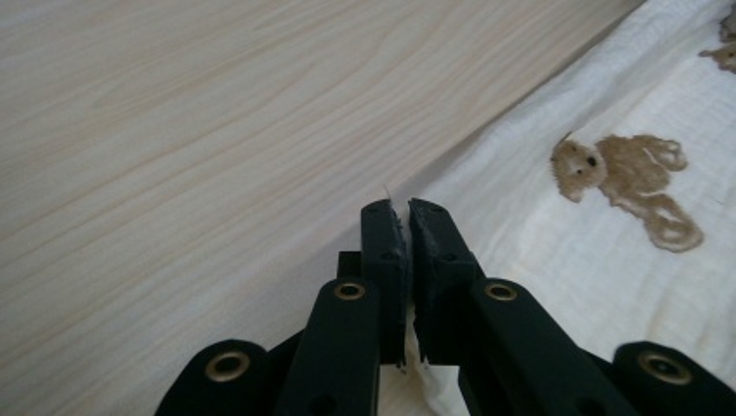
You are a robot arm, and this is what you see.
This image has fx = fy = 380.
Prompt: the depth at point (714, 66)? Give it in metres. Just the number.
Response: 0.227

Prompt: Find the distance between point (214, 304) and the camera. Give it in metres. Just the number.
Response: 0.147

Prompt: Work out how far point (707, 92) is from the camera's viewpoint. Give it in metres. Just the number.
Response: 0.217

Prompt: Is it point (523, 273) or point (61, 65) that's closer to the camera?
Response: point (523, 273)

